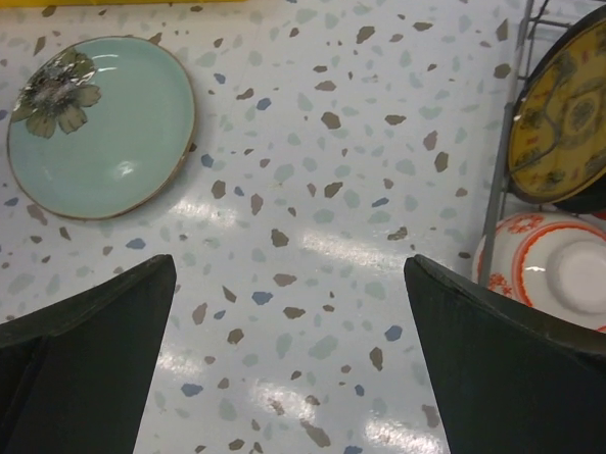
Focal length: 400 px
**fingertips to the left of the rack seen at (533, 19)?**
Yes.

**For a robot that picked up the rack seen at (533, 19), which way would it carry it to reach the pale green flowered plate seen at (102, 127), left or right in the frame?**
Left.

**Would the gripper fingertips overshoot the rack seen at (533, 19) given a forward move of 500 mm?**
Yes.

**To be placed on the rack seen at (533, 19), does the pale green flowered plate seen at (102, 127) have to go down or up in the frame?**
Up.

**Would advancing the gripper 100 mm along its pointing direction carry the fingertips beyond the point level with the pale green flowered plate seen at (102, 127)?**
No.

